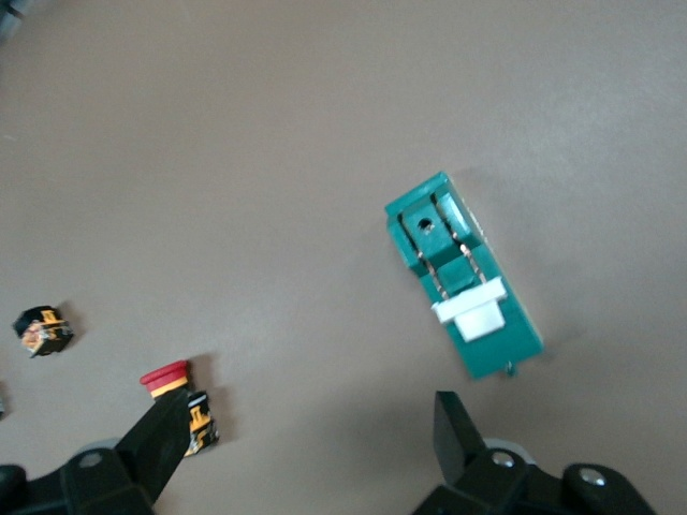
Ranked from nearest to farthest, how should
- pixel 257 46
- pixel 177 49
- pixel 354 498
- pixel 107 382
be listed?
1. pixel 354 498
2. pixel 257 46
3. pixel 177 49
4. pixel 107 382

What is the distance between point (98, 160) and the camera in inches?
16.17

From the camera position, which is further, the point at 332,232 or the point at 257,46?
the point at 257,46

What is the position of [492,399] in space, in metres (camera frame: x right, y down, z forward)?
(0.091, 0.086, 0.260)

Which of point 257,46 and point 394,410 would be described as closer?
point 394,410

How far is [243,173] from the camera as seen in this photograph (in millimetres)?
339

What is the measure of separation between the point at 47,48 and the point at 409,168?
16.99 inches

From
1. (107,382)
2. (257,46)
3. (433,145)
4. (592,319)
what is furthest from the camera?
(107,382)

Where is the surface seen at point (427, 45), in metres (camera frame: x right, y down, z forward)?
(0.054, -0.145, 0.277)

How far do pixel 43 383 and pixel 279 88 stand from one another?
1.324 ft

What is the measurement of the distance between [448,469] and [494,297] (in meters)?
0.108

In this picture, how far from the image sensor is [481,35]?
0.263m

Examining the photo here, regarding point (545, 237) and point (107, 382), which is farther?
point (107, 382)

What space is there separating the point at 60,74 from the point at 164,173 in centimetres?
19.1

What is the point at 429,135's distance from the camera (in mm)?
276

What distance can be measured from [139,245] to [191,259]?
0.067 metres

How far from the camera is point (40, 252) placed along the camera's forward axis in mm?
450

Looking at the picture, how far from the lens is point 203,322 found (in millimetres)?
355

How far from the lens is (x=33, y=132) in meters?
0.455

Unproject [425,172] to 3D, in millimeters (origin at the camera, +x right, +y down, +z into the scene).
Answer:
(53, -60, 277)

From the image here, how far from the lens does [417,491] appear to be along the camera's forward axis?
0.918ft

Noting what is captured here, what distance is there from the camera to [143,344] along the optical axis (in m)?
0.384

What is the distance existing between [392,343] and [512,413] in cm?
8.6
